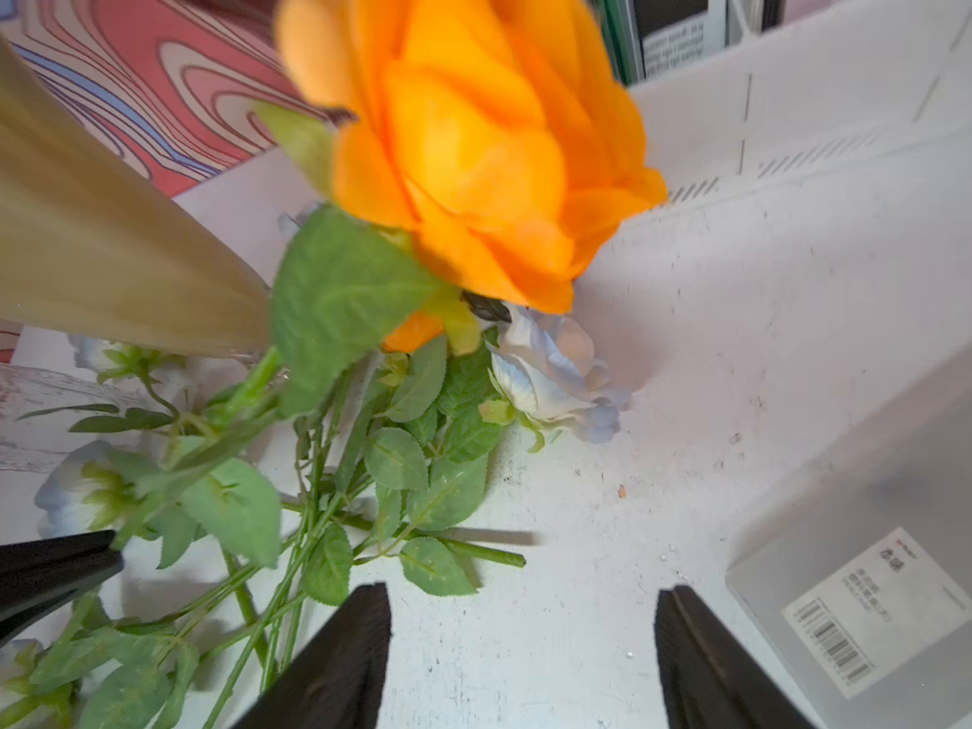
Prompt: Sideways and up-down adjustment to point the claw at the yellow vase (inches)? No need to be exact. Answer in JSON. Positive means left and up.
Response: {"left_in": 9, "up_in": 2}

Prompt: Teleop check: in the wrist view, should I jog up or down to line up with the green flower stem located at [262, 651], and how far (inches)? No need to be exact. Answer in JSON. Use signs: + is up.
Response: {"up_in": -8}

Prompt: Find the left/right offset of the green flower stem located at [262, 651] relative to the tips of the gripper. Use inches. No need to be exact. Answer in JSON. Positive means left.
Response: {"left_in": 7}

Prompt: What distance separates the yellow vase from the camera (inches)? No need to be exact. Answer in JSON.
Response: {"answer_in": 8}

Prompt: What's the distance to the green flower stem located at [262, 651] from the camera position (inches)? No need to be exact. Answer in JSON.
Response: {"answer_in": 11}

